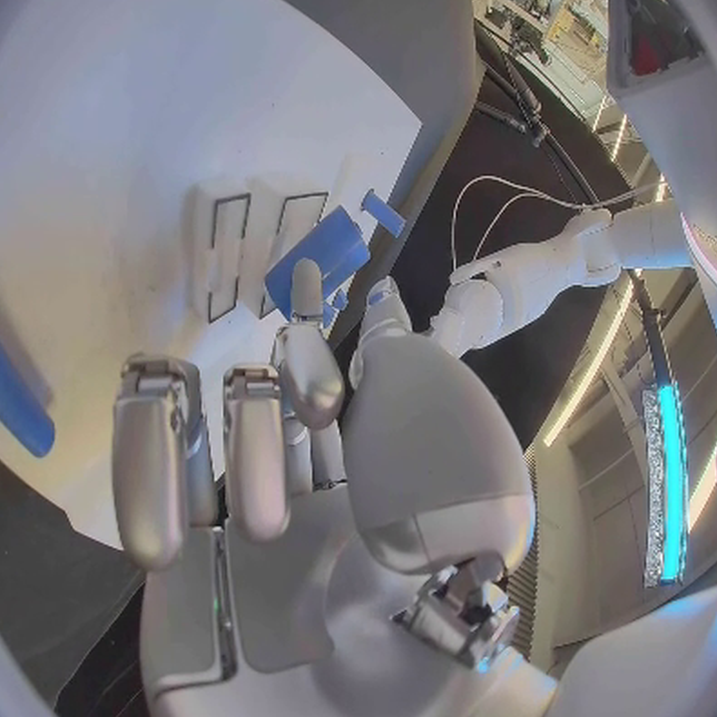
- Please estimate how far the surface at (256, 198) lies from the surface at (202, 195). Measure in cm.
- 2.6 centimetres
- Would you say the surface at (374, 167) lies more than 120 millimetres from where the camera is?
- Yes
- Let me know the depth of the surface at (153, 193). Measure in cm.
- 5.8 centimetres
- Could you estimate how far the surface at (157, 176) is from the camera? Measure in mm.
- 56 millimetres
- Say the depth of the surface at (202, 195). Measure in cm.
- 7.7 centimetres
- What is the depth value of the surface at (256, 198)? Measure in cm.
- 9.7 centimetres
